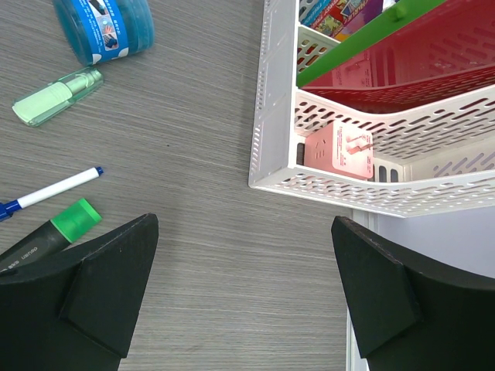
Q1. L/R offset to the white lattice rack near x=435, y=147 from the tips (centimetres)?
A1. Should be 24.4 cm to the right.

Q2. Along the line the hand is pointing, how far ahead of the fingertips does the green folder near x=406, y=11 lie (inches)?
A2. About 5.5 in, forward only.

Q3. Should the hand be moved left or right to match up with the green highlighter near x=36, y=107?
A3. Pretty sure it's left.

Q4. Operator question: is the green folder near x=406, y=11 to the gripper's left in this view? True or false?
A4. False

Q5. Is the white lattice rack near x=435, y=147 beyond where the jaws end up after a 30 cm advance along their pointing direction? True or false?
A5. False

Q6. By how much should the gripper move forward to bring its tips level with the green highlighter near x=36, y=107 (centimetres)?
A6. That'd be 14.4 cm.

